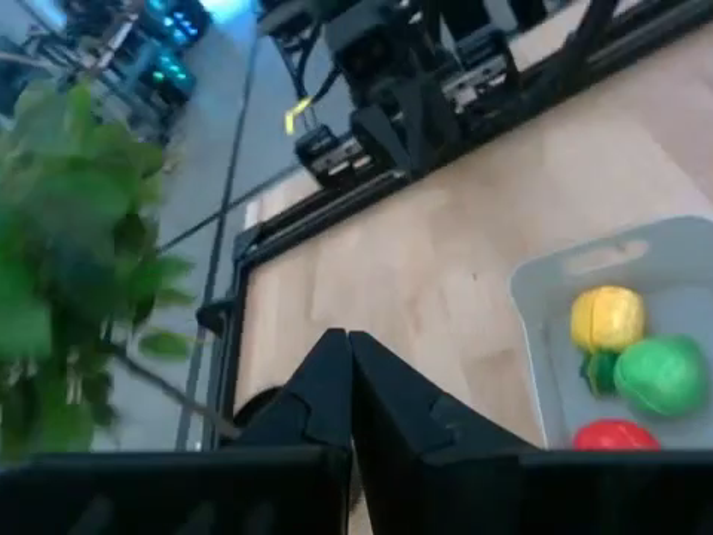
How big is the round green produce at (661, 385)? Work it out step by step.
Physical size ≈ 5.0 cm
Edge pixels: (661, 336), (661, 413)
Size in pixels = 413 - 336 = 77 px
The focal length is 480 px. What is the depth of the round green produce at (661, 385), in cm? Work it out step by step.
Depth = focal length · physical size / size in pixels = 480 · 5.0 / 77 = 31.2 cm
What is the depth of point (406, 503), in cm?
6.6
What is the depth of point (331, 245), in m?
0.675
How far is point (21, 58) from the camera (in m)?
3.759
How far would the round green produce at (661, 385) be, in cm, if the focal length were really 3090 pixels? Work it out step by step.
Depth = focal length · physical size / size in pixels = 3090 · 5.0 / 77 = 200.6 cm
